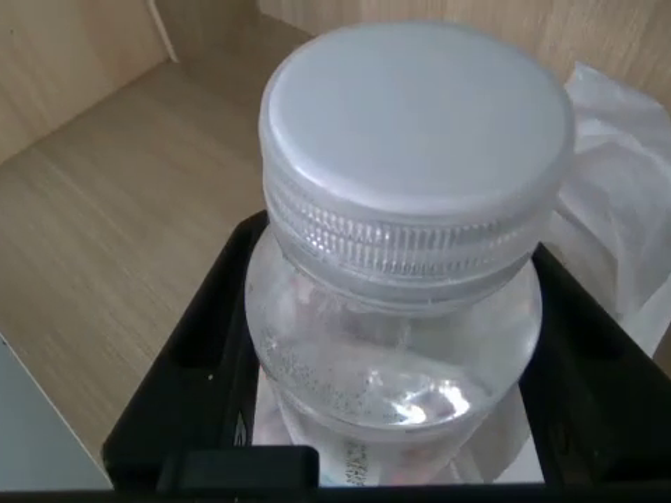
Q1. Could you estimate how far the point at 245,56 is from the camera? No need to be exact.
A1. The depth of the point at 245,56 is 566mm.

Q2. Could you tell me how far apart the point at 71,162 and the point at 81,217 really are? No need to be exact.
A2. The segment joining the point at 71,162 and the point at 81,217 has a length of 84mm.

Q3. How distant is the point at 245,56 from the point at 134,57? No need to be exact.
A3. The direct distance between the point at 134,57 and the point at 245,56 works out to 131mm.

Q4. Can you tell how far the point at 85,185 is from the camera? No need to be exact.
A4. Looking through the camera, the point at 85,185 is about 475mm away.

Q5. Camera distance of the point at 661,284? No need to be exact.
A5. Relative to the camera, the point at 661,284 sits at a depth of 230mm.

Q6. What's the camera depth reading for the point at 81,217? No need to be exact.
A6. Measured from the camera, the point at 81,217 is 452mm away.

